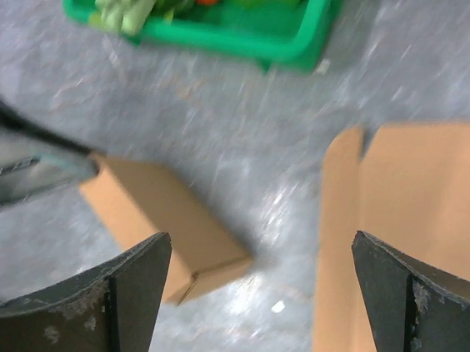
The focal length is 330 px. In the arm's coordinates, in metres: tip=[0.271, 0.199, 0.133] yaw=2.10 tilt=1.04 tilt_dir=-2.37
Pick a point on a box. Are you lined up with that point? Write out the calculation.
Box: pixel (159, 209)
Going straight down, the gripper lands at: (316, 237)
Error right in the picture: about -0.103 m
Error up in the picture: about 0.022 m
Picture right, in the arm's axes = (cos(yaw), sin(yaw)) = (cos(2.10), sin(2.10)) = (-0.505, 0.863)
Picture up, in the arm's axes = (-sin(yaw), cos(yaw)) = (-0.863, -0.505)
Move = error right * picture right + error up * picture up = -0.103 * (-0.505, 0.863) + 0.022 * (-0.863, -0.505) = (0.033, -0.100) m
Goal = tip + move = (0.271, 0.199) + (0.033, -0.100) = (0.304, 0.099) m
Length of the move = sqrt(0.033^2 + (-0.100)^2) = 0.105 m
Lined up (within 0.02 m)? 0.105 >= 0.02, so no
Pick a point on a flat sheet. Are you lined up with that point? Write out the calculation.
Flat sheet: pixel (442, 209)
Going straight down, the gripper lands at: (316, 237)
Error right in the picture: about 0.091 m
Error up in the picture: about 0.020 m
Picture right, in the arm's axes = (cos(yaw), sin(yaw)) = (cos(2.10), sin(2.10)) = (-0.505, 0.863)
Picture up, in the arm's axes = (-sin(yaw), cos(yaw)) = (-0.863, -0.505)
Move = error right * picture right + error up * picture up = 0.091 * (-0.505, 0.863) + 0.020 * (-0.863, -0.505) = (-0.063, 0.068) m
Goal = tip + move = (0.271, 0.199) + (-0.063, 0.068) = (0.208, 0.267) m
Length of the move = sqrt((-0.063)^2 + 0.068^2) = 0.093 m
Lined up (within 0.02 m)? 0.093 >= 0.02, so no
